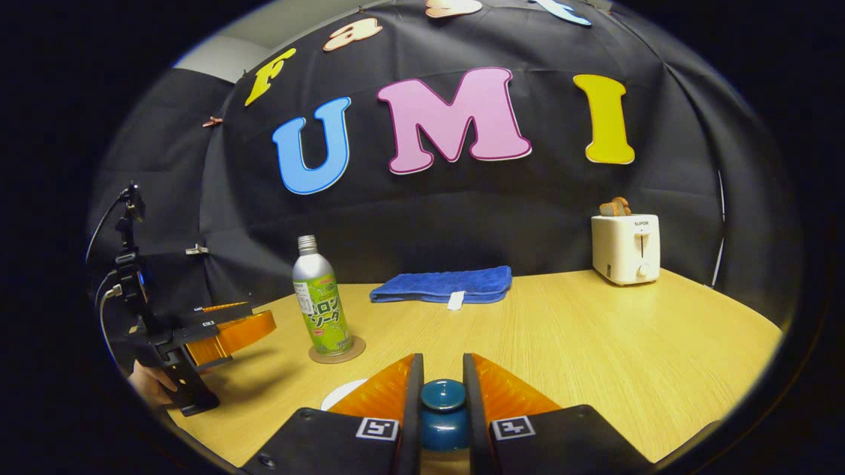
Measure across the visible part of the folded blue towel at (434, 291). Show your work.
True size ≈ 38.1 cm
Endpoints: (369, 297), (511, 285)
Size in pixels = √((511 − 369)² + (297 − 285)²) = 143 px
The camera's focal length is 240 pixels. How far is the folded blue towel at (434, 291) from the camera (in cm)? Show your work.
Depth = focal length × true size / size in pixels = 240 × 38.1 / 143 = 63.9 cm
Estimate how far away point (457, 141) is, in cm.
57.9
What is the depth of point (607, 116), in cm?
43.9
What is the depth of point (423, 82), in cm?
51.9
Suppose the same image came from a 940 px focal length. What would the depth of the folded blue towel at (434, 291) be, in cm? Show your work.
Depth = focal length × true size / size in pixels = 940 × 38.1 / 143 = 250.4 cm
